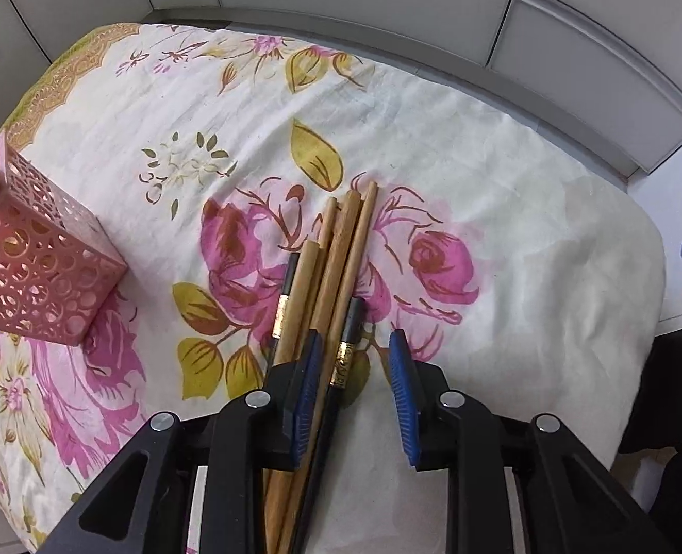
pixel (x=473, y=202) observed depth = 0.152 m
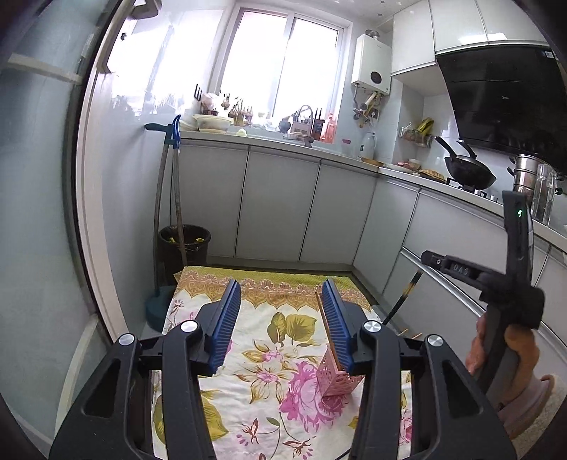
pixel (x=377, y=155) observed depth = 1.627 m
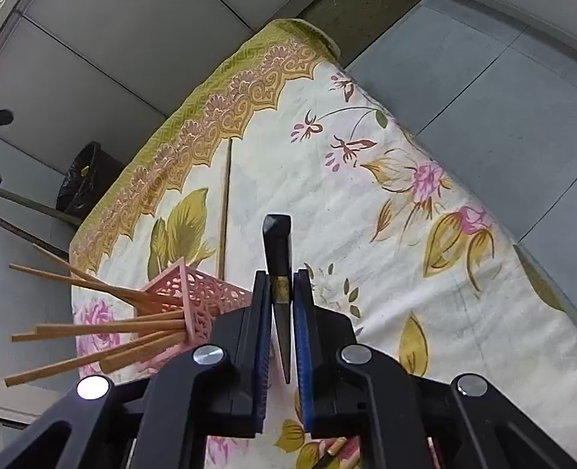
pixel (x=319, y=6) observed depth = 1.035 m
